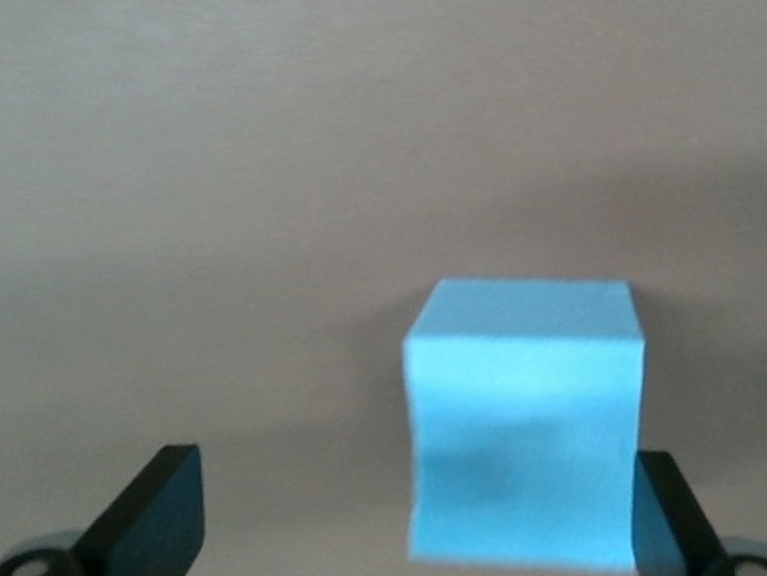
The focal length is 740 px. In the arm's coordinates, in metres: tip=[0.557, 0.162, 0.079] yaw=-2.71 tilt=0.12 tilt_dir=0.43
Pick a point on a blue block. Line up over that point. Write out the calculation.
Blue block: at (525, 420)
Spot straight below the gripper: (442, 420)
Offset right in the picture ≈ 0.021 m
Offset up in the picture ≈ 0.002 m
Picture right, in the arm's axes = (cos(yaw), sin(yaw)) = (cos(-2.71), sin(-2.71)) = (-0.908, -0.418)
Picture up, in the arm's axes = (-sin(yaw), cos(yaw)) = (0.418, -0.908)
Move = offset right * picture right + offset up * picture up = 0.021 * (-0.908, -0.418) + 0.002 * (0.418, -0.908) = (-0.018, -0.011) m
Target = tip + move = (0.557, 0.162) + (-0.018, -0.011) = (0.539, 0.151) m
Distance to move = sqrt((-0.018)^2 + (-0.011)^2) = 0.021 m
Already lined up (within 0.02 m)? 0.021 >= 0.02, so no
